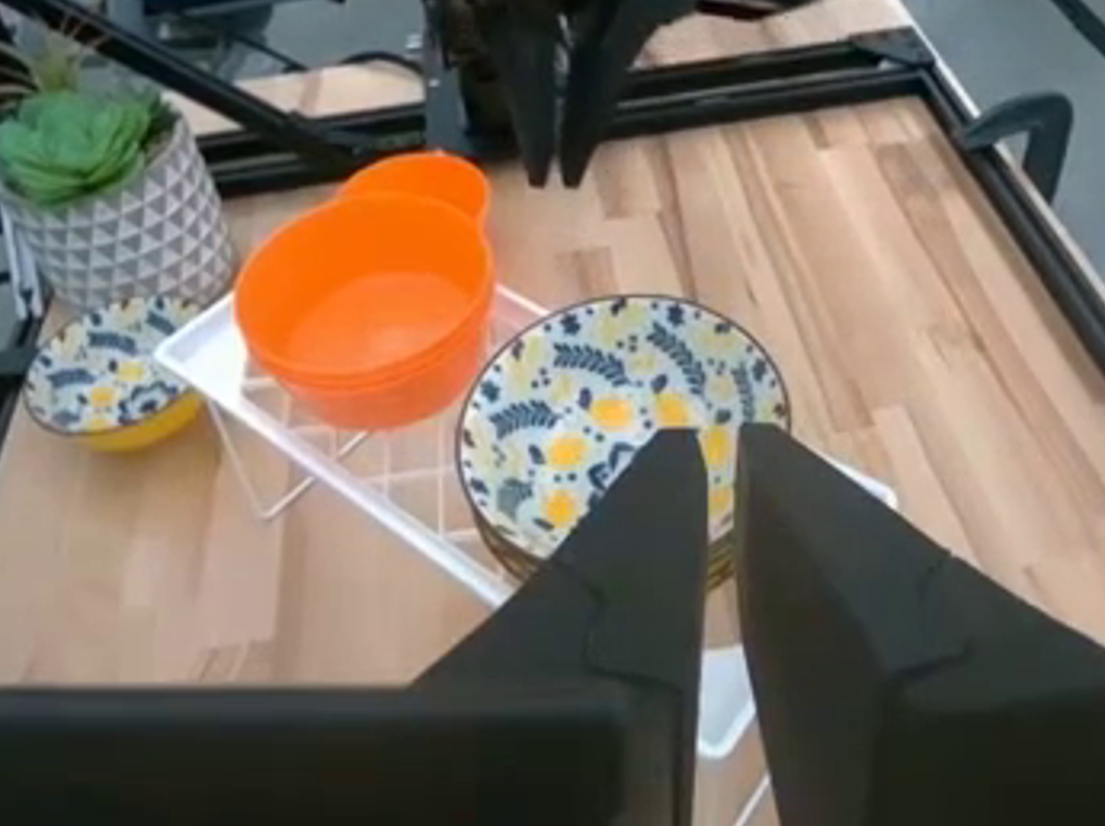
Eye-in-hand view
What's the length of the vector from the top patterned bowl at (635, 366) to the potted green plant at (107, 193)? (Unit: cm) Round it.
Roughly 43 cm.

Determine whether the potted green plant at (107, 193) is wider than 5.2 cm.
Yes.

20 cm: is the plain orange mini bowl at (363, 289) wider than that?
No.

ok so the top patterned bowl at (635, 366) and the potted green plant at (107, 193), which one is further away from the camera in this shot
The potted green plant is more distant.

Tell me how long the potted green plant at (107, 193) is, end to end. (Unit: cm) Round it.
It measures roughly 18 cm.

